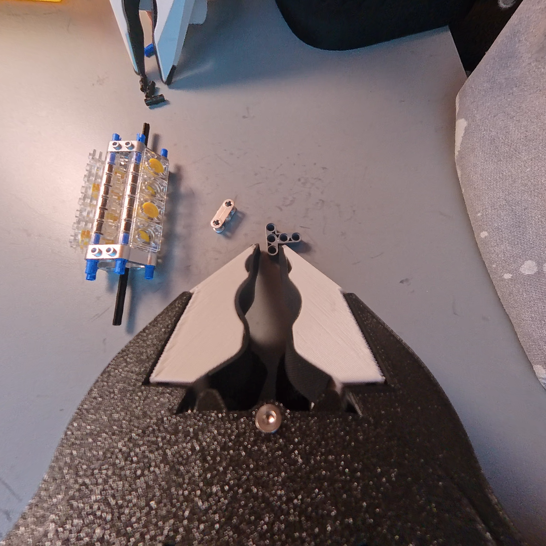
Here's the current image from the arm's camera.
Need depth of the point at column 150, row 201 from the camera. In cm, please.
Approximately 14 centimeters.
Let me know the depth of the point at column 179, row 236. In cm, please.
About 16 centimeters.
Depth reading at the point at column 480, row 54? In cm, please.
About 21 centimeters.
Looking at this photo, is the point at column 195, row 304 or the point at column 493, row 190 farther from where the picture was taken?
The farther one is the point at column 493, row 190.
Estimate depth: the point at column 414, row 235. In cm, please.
Around 16 centimeters.
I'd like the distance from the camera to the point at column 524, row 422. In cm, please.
It's roughly 13 centimeters from the lens.
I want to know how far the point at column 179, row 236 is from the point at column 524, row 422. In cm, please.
Just about 23 centimeters.
